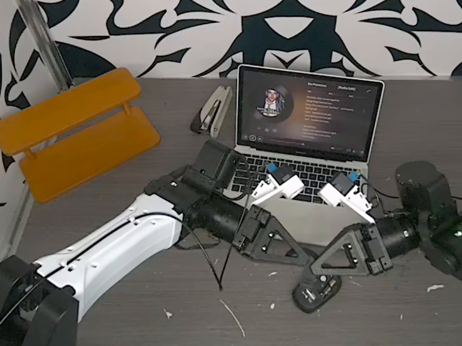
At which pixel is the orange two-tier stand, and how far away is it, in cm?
(67, 136), 109.1 cm
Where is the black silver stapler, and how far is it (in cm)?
(212, 117), 110.3 cm
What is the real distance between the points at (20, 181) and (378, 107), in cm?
79.7
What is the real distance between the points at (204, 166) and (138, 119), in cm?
51.1
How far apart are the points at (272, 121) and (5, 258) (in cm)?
64.1
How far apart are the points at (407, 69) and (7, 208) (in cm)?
101.0
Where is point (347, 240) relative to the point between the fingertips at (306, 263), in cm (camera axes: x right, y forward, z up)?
5.6, -1.2, 3.5
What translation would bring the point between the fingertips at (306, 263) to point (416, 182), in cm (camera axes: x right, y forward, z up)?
14.2, -4.1, 12.0
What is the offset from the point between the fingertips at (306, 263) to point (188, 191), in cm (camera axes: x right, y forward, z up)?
-16.2, -3.6, 10.7
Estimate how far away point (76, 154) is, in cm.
105.8
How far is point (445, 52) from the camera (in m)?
1.206
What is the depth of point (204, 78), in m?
1.254
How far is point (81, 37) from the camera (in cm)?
115.8
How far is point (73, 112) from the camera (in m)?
0.975
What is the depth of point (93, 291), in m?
0.472
